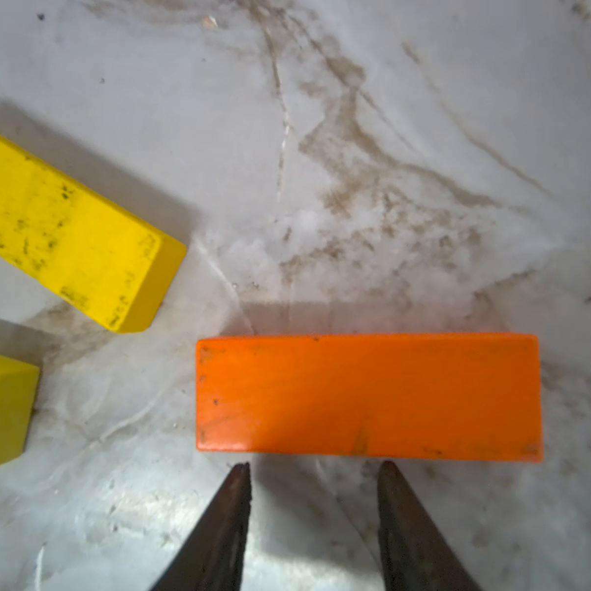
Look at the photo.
Would the tool's pointing direction hit within 2 centimetres of the deep-orange block at (x=438, y=397)?
Answer:
no
The yellow block at (x=81, y=245) sideways from the fingers: how far in centimeters? Count right as positive.
Answer:
-7.1
Robot self-check: advance 7.5 centimetres in gripper direction; still short of the yellow block at (x=81, y=245)?
Answer:
no
